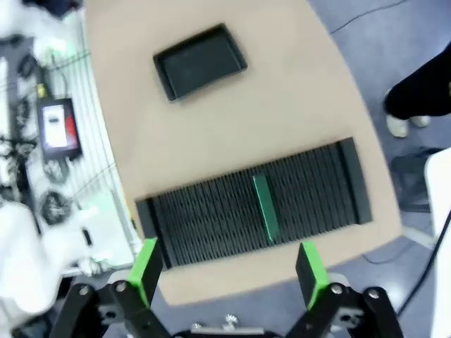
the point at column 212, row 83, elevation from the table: 2.2 cm
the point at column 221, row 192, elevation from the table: 1.8 cm
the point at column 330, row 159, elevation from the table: 2.1 cm
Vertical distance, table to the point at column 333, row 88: 0.0 cm
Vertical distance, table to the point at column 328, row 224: 1.9 cm
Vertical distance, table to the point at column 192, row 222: 1.9 cm
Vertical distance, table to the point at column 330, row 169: 2.0 cm
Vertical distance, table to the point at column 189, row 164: 0.0 cm
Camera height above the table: 53.8 cm
